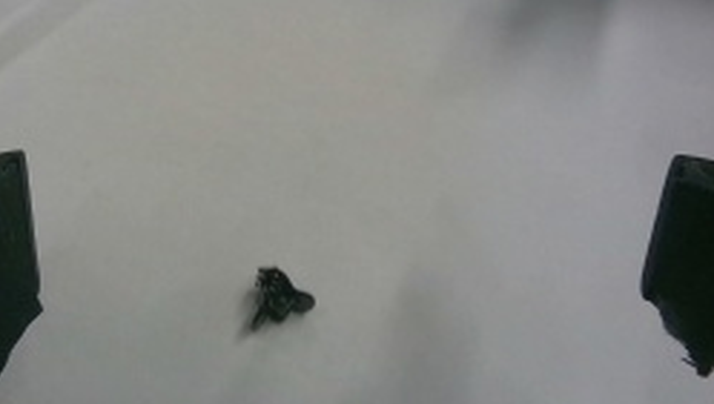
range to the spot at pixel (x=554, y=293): 18.3 centimeters
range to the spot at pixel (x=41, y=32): 20.4 centimeters
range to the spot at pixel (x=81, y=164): 17.4 centimeters
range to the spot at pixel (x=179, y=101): 19.7 centimeters
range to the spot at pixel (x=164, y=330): 15.0 centimeters
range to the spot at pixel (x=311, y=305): 15.8 centimeters
